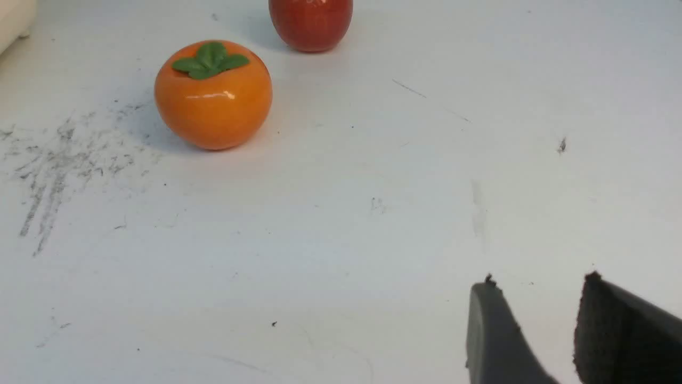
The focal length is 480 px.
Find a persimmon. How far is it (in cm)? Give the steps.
Pixel: (212, 96)
Edges: (167, 59), (260, 126)
Size in the image = sqrt((260 - 167)**2 + (126 - 59)**2) = 115 px
Physical size ~ 8.1 cm
Depth = focal length * physical size / size in the image = 480 * 8.1 / 115 = 33.8 cm
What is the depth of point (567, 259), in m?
0.285
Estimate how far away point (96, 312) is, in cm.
26.2
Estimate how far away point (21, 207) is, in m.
0.324
